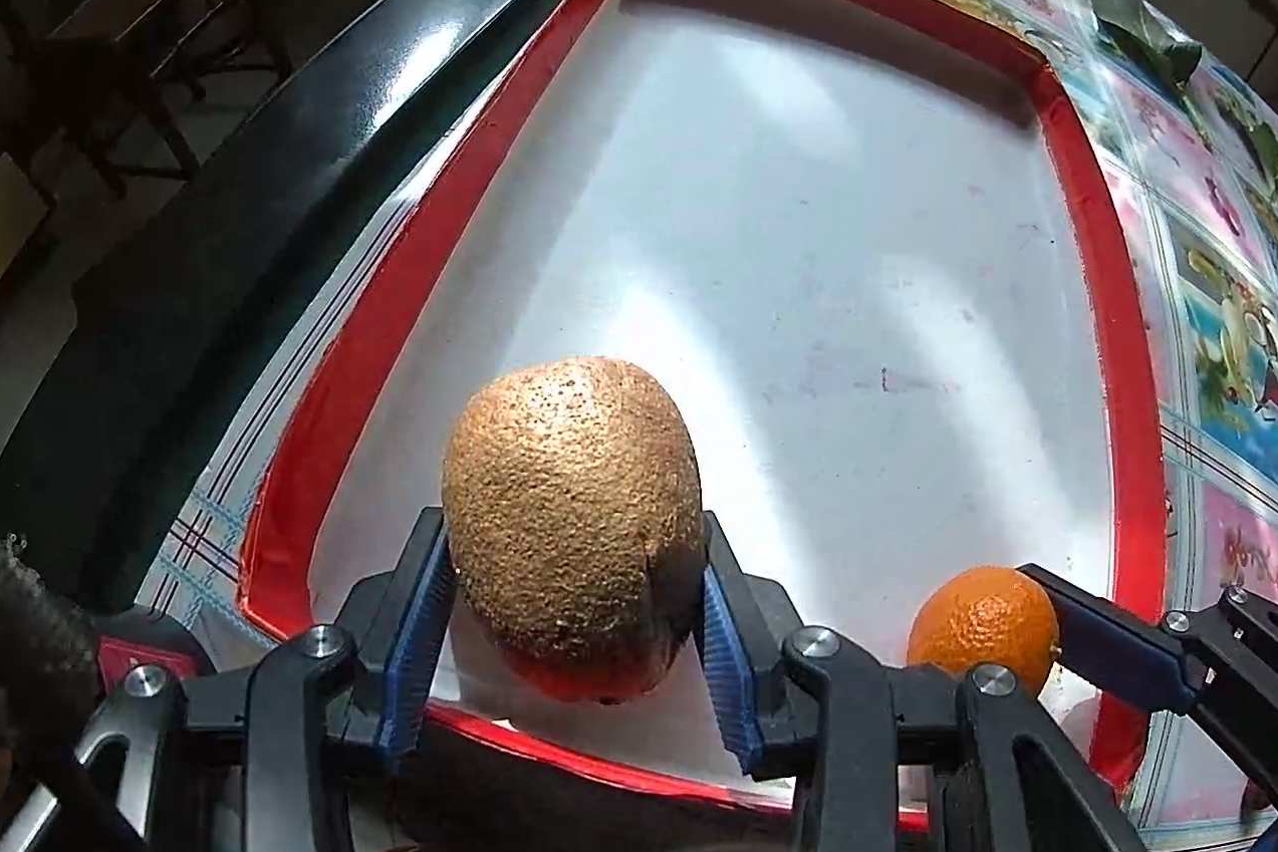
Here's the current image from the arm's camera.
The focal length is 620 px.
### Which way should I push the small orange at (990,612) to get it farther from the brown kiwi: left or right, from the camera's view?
right

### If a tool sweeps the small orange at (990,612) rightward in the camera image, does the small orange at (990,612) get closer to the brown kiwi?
no

